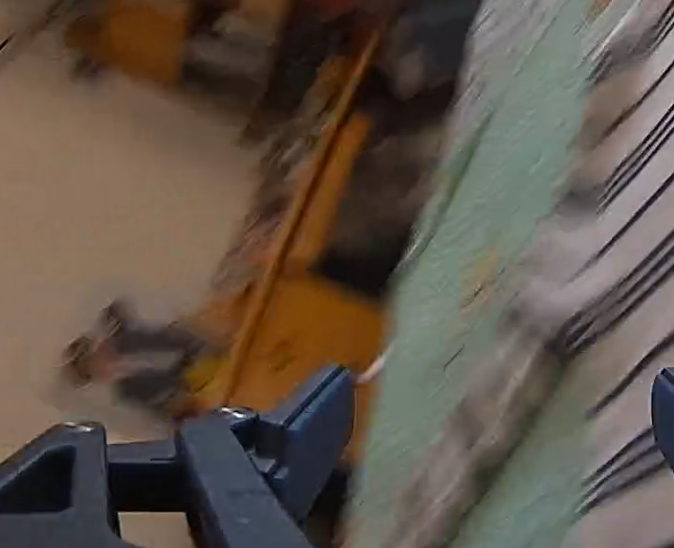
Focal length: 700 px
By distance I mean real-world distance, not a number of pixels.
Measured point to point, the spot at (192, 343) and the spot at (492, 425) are 1.6 m apart.
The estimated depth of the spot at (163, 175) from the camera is 2.5 m.
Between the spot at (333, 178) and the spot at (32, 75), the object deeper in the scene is the spot at (32, 75).
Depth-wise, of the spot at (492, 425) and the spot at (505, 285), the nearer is the spot at (492, 425).
